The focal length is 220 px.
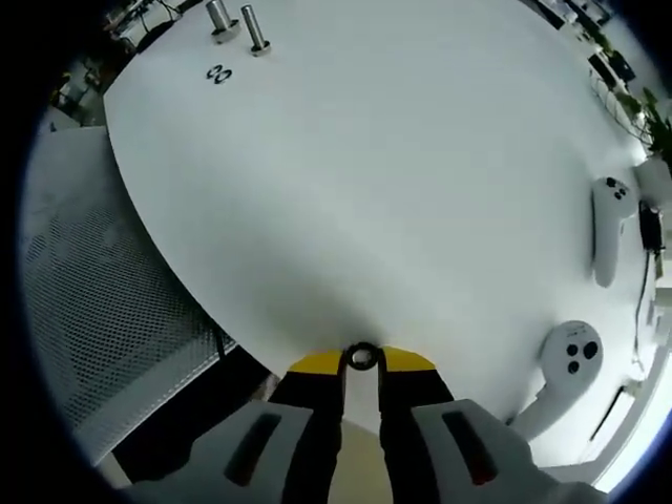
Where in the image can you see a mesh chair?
(105, 315)

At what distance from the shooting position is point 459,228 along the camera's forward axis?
129mm

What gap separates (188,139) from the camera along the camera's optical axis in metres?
0.128

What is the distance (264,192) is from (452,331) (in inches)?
5.80

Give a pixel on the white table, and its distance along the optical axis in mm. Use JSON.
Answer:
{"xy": [420, 158], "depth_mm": 131}

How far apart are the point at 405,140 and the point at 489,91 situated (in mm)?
120

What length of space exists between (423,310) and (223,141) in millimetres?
181

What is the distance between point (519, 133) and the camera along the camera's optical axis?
0.136 m

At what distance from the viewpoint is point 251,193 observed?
0.416ft

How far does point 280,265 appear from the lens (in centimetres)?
12.5

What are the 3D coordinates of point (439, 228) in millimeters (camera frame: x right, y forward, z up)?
(53, 129, 14)

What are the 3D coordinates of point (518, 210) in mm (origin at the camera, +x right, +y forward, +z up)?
(123, 132, 31)

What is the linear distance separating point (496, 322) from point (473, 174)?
10.5 centimetres

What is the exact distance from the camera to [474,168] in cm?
13.2

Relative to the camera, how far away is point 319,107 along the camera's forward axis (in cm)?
13.1

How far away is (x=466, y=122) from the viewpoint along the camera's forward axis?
5.26 inches
